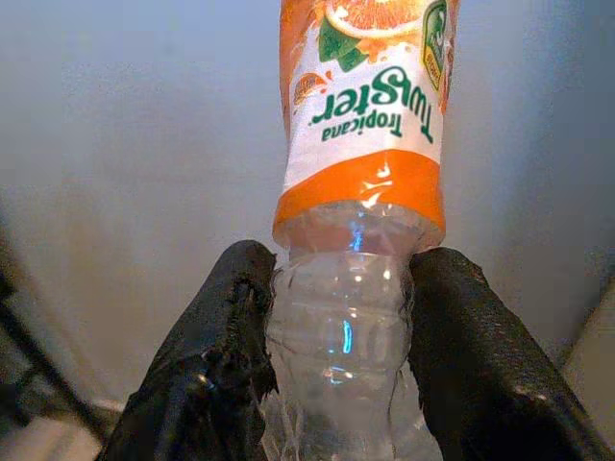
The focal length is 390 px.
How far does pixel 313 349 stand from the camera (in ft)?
0.257

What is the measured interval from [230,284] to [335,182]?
0.096ft

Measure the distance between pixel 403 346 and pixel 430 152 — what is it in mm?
43

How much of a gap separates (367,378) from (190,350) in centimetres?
3.6

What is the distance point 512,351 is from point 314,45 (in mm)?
79

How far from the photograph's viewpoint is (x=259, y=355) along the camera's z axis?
0.240 ft

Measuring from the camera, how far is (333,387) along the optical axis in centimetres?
7.8

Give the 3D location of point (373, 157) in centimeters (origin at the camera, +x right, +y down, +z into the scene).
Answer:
(1.3, -1.5, 8.1)

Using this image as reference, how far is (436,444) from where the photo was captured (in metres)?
0.071

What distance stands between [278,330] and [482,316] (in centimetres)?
4.0

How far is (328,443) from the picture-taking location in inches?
3.13

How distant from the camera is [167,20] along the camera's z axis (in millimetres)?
285

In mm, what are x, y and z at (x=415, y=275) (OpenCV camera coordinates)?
(23, 10, 85)

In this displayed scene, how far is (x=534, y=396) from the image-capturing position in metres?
0.056

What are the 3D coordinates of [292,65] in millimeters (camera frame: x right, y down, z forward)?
(-5, -43, 102)

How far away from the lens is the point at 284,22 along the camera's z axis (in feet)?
0.357

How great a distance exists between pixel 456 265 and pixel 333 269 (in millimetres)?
25

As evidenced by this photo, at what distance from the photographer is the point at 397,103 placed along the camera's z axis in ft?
0.278
